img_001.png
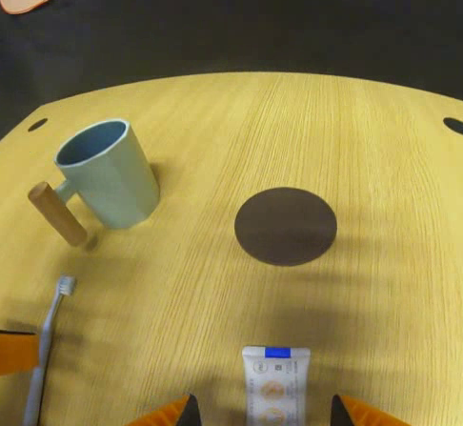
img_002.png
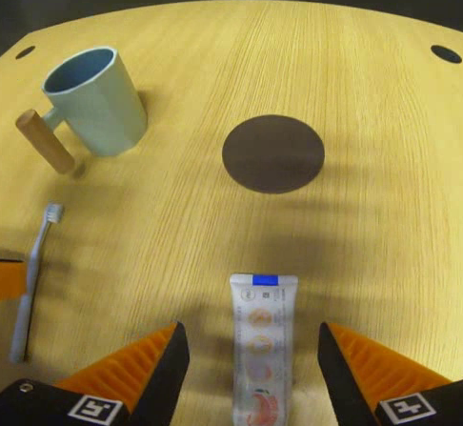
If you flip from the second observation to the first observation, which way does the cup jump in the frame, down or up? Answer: Down.
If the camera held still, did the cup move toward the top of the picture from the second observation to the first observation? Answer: No.
